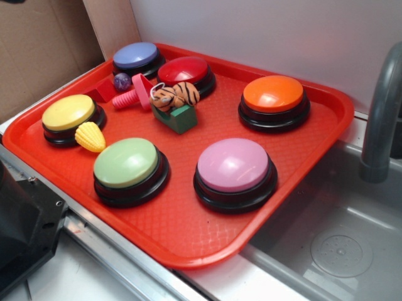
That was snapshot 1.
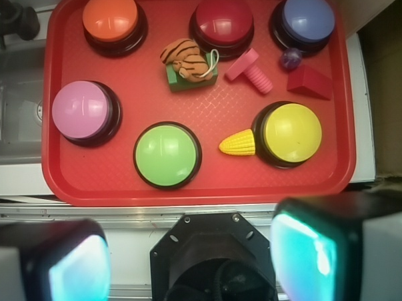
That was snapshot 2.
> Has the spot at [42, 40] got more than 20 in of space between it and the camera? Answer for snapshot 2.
no
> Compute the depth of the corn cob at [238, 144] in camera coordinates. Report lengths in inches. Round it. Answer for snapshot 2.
11
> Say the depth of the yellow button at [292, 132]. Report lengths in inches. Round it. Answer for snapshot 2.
10
